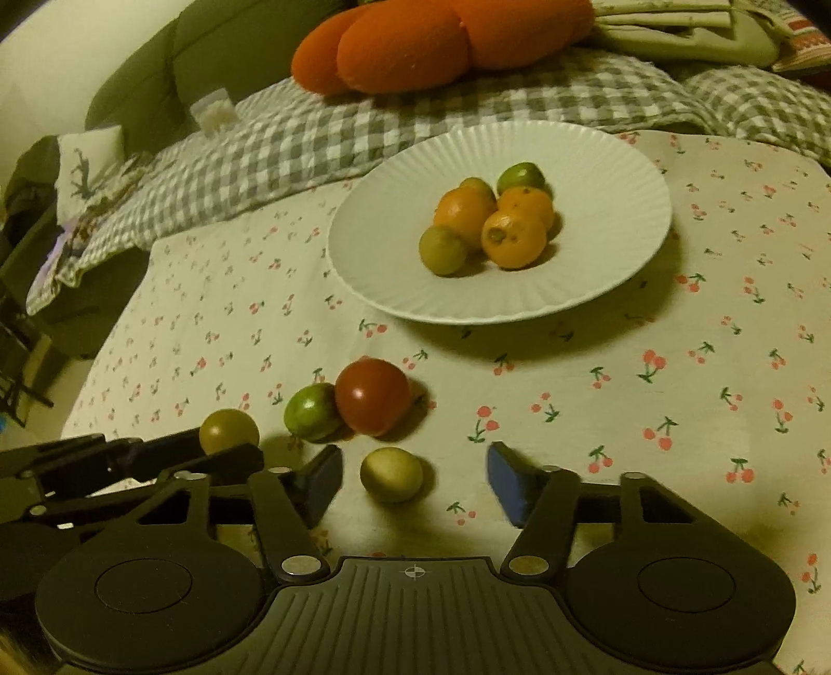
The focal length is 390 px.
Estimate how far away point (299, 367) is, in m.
0.226
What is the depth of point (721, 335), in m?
0.153
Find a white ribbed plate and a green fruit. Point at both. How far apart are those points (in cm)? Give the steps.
White ribbed plate: pixel (613, 204), depth ≈ 19.7 cm
Green fruit: pixel (310, 418), depth ≈ 17.9 cm
Difference across the image ≈ 20.6 cm
Depth difference = 19.7 - 17.9 = 1.8 cm
Total distance = √(difference across the image² + depth difference²) = √(20.6² + 1.8²) = 20.7 cm
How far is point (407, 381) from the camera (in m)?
0.182
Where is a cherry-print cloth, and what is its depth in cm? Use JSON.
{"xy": [694, 376], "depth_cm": 14.9}
